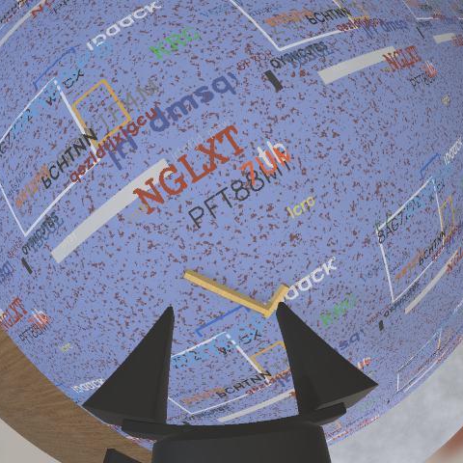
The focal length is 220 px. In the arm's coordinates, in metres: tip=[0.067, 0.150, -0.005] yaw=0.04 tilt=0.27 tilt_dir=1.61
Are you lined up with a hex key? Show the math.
Hex key: at (236, 294)
Where the gripper would land: (223, 292)
Offset right in the image ≈ 0.010 m
Offset up in the image ≈ -0.003 m
Image right, in the arm's axes = (cos(yaw), sin(yaw)) = (cos(0.04), sin(0.04)) = (0.999, 0.040)
Image up, in the arm's axes = (-sin(yaw), cos(yaw)) = (-0.040, 0.999)
Move = offset right × image right + offset up × image up = 0.010 × (0.999, 0.040) + (-0.003) × (-0.040, 0.999) = (0.010, -0.003) m
Target = tip + move = (0.067, 0.150) + (0.010, -0.003) = (0.077, 0.147) m
Distance to move = √(0.010² + (-0.003)²) = 0.010 m
Lined up (within 0.02 m)? 0.010 < 0.02, so yes
